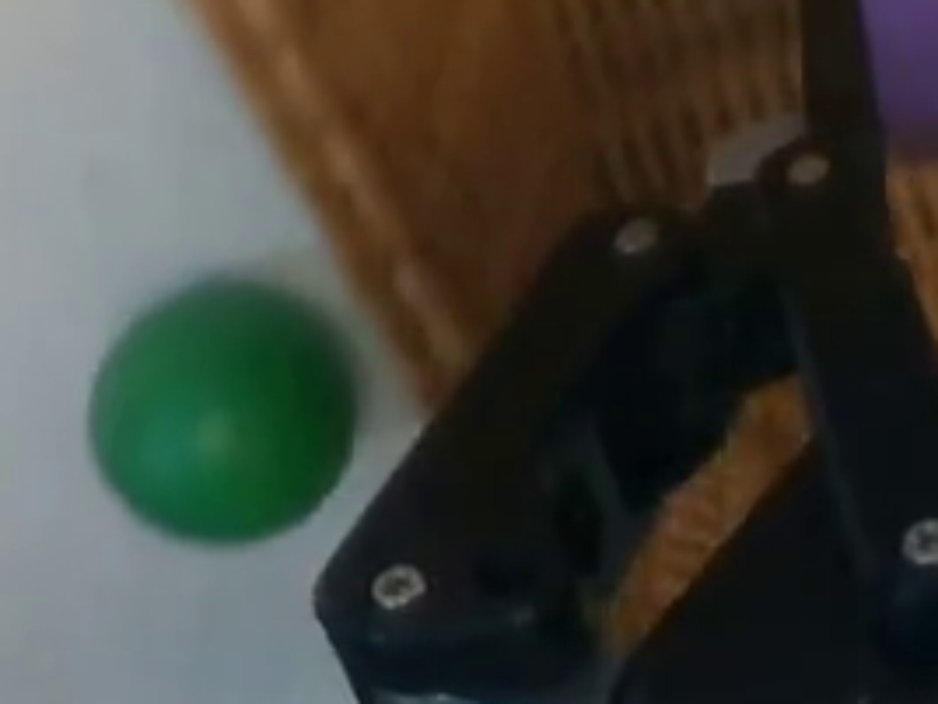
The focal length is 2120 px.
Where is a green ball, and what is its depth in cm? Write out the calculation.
Location: (225, 387)
Edge pixels: (92, 411), (355, 411)
Size in pixels = 355 - 92 = 263 px
True size: about 4.3 cm
Depth = focal length * true size / size in pixels = 2120 * 4.3 / 263 = 34.7 cm
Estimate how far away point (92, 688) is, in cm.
44.4
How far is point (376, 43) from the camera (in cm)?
28.0
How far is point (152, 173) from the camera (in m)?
0.358
